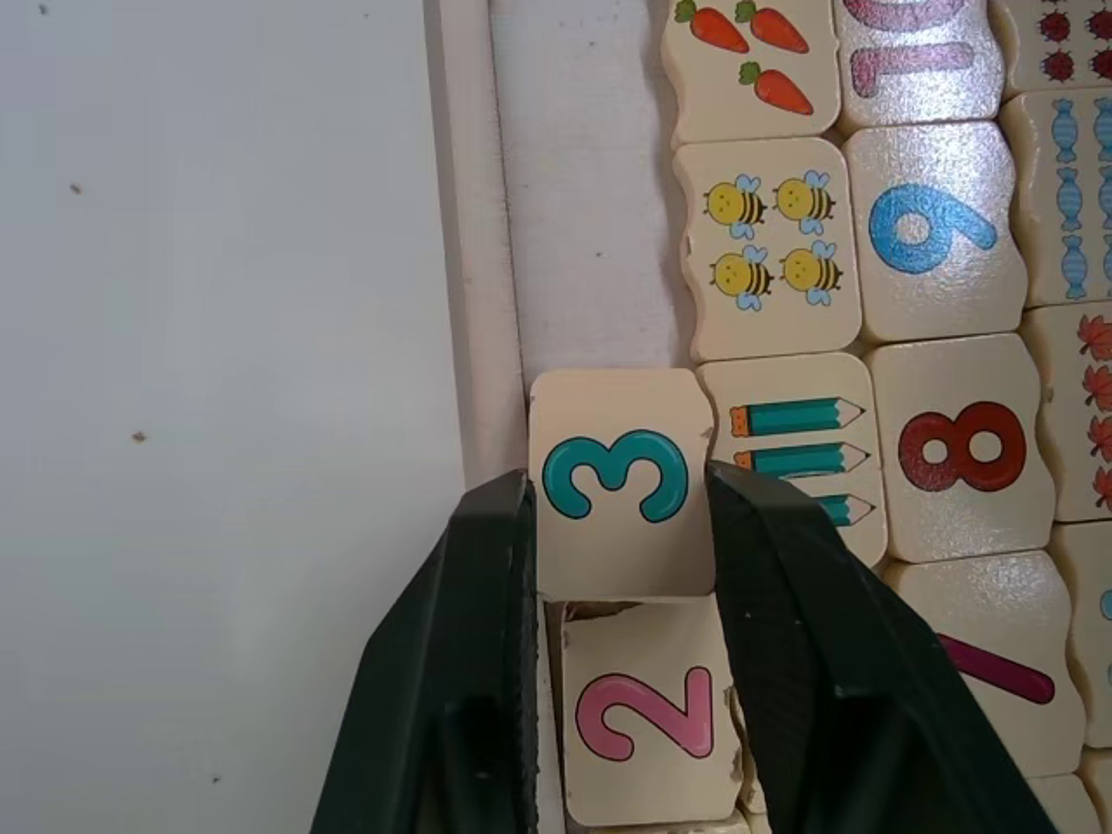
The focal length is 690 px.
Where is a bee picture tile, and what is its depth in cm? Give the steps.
Position in the image: (767, 252)
Edges: (759, 143), (776, 352)
Apparent size = √((776 - 759)² + (352 - 143)²) = 210 px
Actual size ≈ 3.4 cm
Depth = focal length · actual size / apparent size = 690 · 3.4 / 210 = 11.2 cm
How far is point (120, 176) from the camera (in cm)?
11.2
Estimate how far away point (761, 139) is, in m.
0.111
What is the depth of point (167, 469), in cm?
11.1
